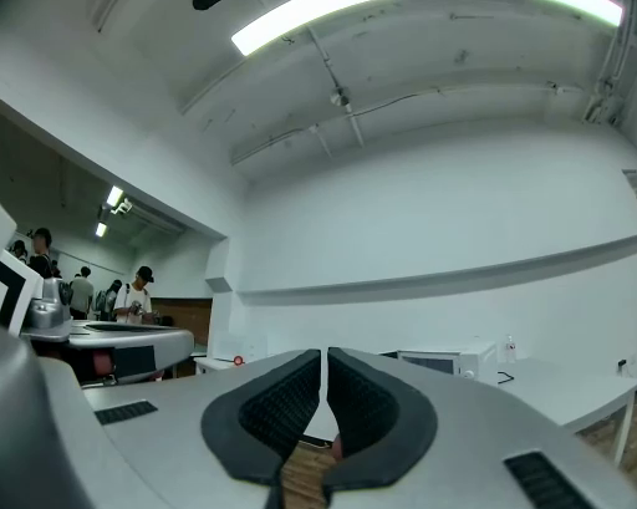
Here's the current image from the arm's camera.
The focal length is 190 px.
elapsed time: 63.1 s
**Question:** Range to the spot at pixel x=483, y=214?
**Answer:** I'd say 119 centimetres.

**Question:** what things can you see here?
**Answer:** black gripper jaws, people, ceiling lights, a microwave-like box, a clear bottle, white tables, pipes

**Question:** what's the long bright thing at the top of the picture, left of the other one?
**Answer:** it's a ceiling light that's switched on.

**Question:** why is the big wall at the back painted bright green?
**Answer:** it isn't green, that wall is white.

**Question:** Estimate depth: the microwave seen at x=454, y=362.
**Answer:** I'd estimate 59 centimetres.

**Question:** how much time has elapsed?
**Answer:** 63.1 seconds have elapsed.

